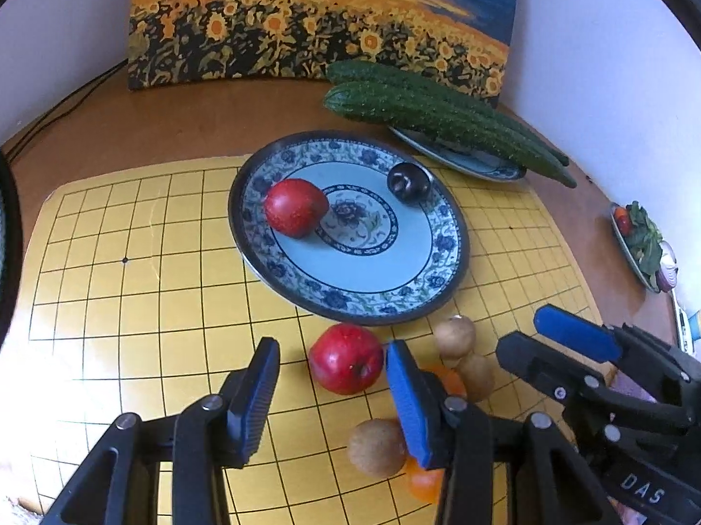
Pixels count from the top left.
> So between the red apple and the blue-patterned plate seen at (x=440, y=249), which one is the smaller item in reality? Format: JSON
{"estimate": "red apple"}
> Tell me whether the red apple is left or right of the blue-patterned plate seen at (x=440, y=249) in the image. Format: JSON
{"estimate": "left"}
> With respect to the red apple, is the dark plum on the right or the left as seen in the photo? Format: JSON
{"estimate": "right"}
